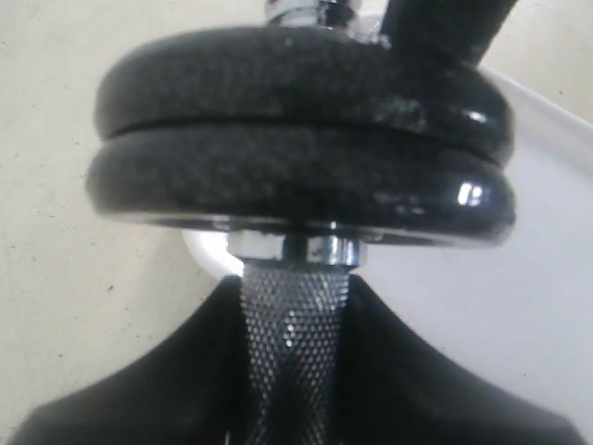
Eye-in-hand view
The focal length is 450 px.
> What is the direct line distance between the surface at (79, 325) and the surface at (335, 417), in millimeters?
135 mm
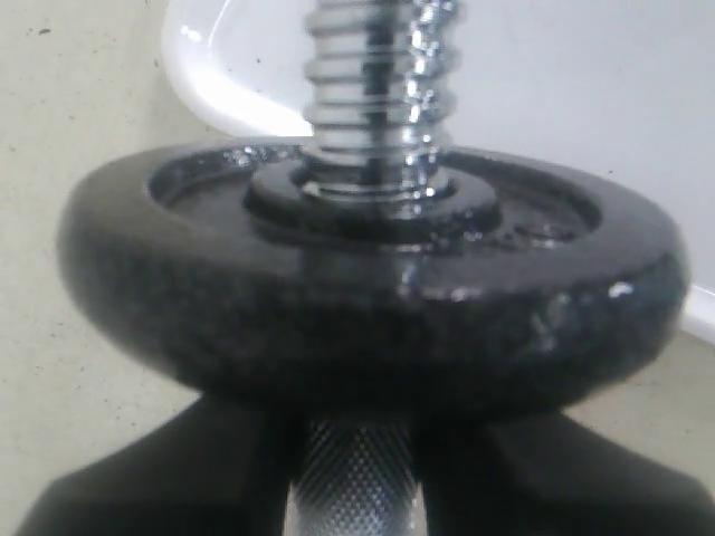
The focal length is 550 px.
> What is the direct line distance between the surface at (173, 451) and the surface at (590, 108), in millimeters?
197 mm
